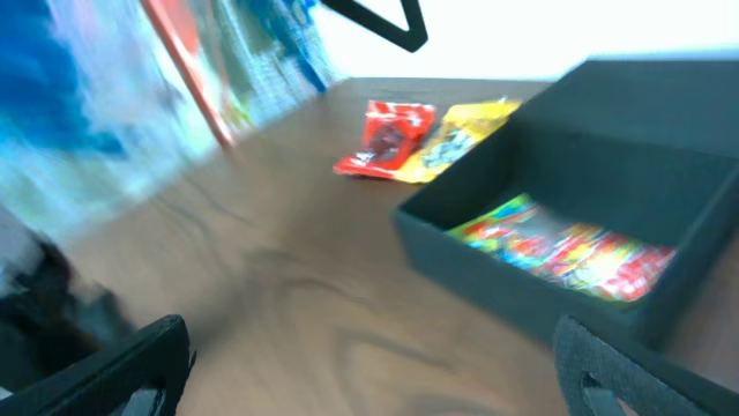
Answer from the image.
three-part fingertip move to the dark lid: Right by 270 mm / up by 17 mm / forward by 279 mm.
